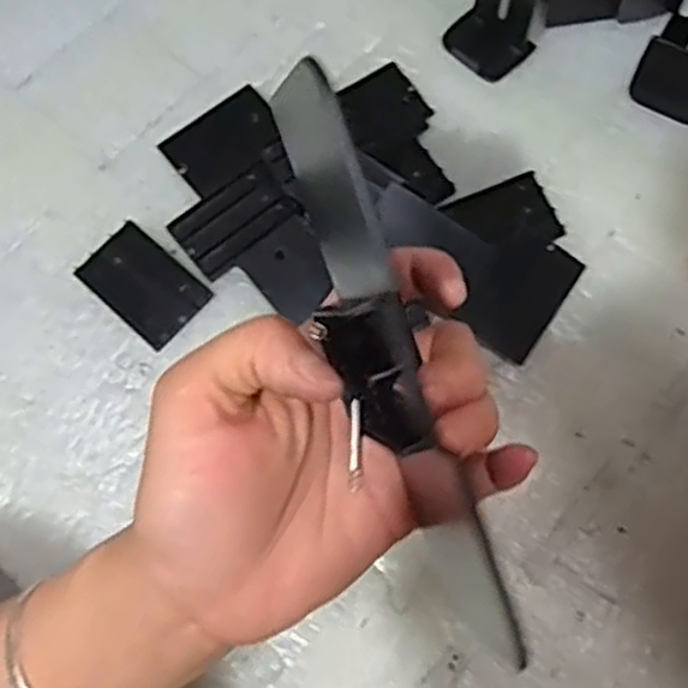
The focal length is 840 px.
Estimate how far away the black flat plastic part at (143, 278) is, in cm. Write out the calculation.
Edges: (103, 243), (189, 323)
True size ≈ 5.3 cm
Size in the image = sqrt((189 - 103)^2 + (323 - 243)^2) = 117 px
Distance = focal length * true size / size in the image = 840 * 5.3 / 117 = 38.1 cm
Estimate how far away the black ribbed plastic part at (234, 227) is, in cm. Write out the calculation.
Edges: (185, 255), (291, 176)
True size ≈ 6.0 cm
Size in the image = sqrt((291 - 185)^2 + (255 - 176)^2) = 132 px
Distance = focal length * true size / size in the image = 840 * 6.0 / 132 = 38.2 cm
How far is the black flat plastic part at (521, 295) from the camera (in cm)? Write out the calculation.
Edges: (558, 245), (490, 352)
True size ≈ 5.6 cm
Size in the image = sqrt((558 - 490)^2 + (352 - 245)^2) = 127 px
Distance = focal length * true size / size in the image = 840 * 5.6 / 127 = 37.0 cm
